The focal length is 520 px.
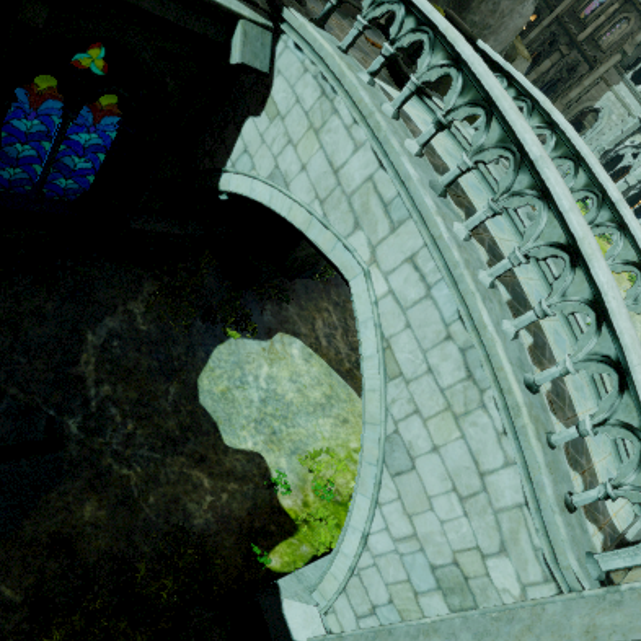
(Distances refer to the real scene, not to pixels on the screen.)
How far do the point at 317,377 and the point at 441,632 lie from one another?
834 cm

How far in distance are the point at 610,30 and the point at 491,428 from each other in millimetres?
40725

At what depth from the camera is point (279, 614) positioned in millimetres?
7811

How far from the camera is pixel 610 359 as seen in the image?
5.53 meters

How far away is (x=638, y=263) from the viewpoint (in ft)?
26.6

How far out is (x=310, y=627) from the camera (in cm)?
779

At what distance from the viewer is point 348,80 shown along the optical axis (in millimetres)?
7373

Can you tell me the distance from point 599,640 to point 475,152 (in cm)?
532

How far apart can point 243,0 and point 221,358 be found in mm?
7142

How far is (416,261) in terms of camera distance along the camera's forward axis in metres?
6.86

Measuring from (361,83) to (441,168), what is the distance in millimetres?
1956

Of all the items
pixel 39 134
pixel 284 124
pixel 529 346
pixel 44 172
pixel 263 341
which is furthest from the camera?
pixel 39 134

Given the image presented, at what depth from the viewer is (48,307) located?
33.1ft

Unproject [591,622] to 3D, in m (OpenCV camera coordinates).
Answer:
(2.60, 2.92, 4.90)

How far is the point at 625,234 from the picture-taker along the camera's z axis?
821cm

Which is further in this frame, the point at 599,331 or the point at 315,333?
the point at 315,333

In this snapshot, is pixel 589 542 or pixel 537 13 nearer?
pixel 589 542

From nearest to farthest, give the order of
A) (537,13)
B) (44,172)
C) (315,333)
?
(44,172) → (315,333) → (537,13)

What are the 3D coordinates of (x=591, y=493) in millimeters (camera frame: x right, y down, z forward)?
(2900, 1885, 5608)

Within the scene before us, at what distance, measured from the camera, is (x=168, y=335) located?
11.5 m

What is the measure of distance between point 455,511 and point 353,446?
669 cm

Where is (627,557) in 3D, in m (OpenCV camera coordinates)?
(3.17, 2.48, 5.36)
